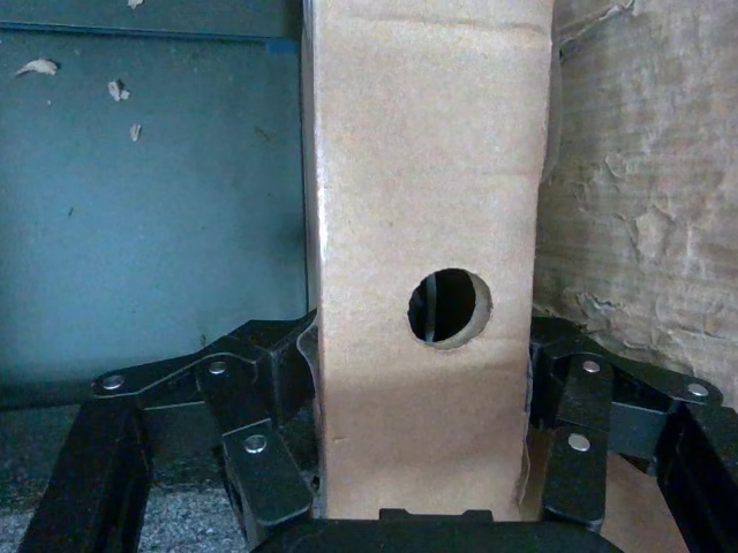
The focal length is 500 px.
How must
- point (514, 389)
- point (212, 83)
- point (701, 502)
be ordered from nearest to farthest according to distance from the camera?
1. point (701, 502)
2. point (514, 389)
3. point (212, 83)

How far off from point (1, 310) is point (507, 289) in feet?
0.837

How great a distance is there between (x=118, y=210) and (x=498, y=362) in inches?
8.35

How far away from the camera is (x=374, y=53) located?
0.107 meters

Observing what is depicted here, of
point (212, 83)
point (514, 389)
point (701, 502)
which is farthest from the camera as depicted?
point (212, 83)

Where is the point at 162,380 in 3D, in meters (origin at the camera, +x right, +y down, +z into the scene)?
(-0.044, 0.022, 0.108)

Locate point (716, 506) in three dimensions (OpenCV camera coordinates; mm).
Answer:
(62, 41, 86)

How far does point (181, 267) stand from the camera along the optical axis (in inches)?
10.52

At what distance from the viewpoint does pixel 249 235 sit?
0.271 m

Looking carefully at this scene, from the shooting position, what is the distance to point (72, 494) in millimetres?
78

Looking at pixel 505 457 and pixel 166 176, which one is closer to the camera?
pixel 505 457

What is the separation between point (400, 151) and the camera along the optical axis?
0.112m

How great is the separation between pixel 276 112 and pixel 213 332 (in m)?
0.123

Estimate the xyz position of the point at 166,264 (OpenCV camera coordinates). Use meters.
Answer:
(-0.106, -0.006, 0.266)

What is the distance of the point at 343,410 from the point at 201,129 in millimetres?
189

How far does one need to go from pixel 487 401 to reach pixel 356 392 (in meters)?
0.033

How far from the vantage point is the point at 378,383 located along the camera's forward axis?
11.9 cm

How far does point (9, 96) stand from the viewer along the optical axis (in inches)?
9.24

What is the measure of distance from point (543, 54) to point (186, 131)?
0.192m

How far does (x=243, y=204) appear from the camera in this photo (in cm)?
26.7

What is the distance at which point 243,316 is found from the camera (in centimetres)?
28.1

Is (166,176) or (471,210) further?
(166,176)

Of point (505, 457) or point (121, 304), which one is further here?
point (121, 304)
